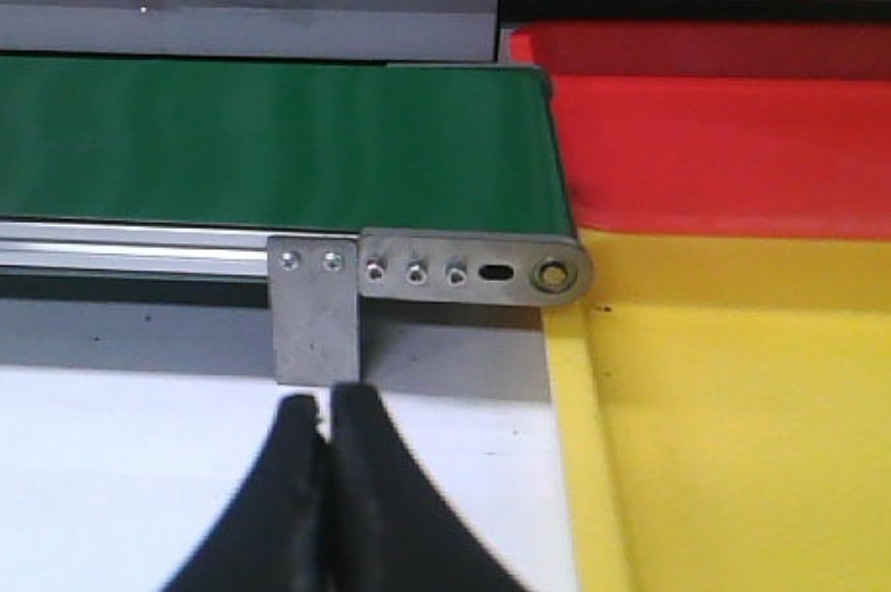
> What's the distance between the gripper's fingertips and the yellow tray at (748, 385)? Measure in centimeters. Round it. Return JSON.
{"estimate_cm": 29}
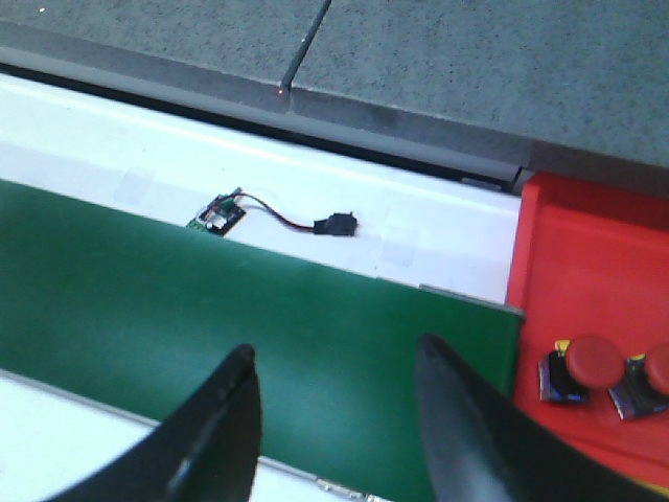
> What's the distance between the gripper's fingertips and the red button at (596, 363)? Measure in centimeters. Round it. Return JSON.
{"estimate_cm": 30}
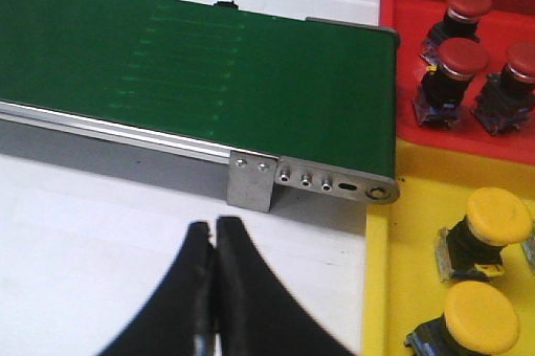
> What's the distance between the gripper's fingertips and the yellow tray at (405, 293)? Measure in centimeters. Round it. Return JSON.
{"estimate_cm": 29}
